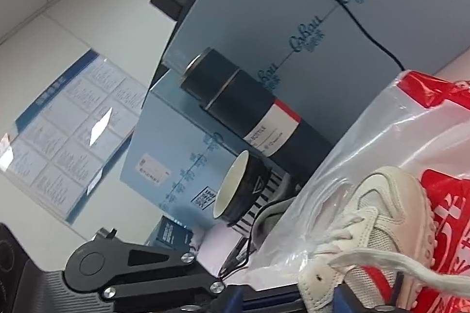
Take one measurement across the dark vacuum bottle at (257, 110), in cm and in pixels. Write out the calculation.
Actual size ~ 6.4 cm
Edges: (238, 135), (271, 93)
Size in pixels = sqrt((271 - 238)**2 + (135 - 93)**2) = 53 px
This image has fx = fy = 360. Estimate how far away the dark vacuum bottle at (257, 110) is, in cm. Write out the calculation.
Depth = focal length * actual size / size in pixels = 360 * 6.4 / 53 = 43.5 cm
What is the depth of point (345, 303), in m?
0.114
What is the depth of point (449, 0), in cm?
31.9
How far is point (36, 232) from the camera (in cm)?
188.2
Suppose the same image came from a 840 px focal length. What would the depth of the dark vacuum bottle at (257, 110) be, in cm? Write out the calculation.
Depth = focal length * actual size / size in pixels = 840 * 6.4 / 53 = 101.4 cm
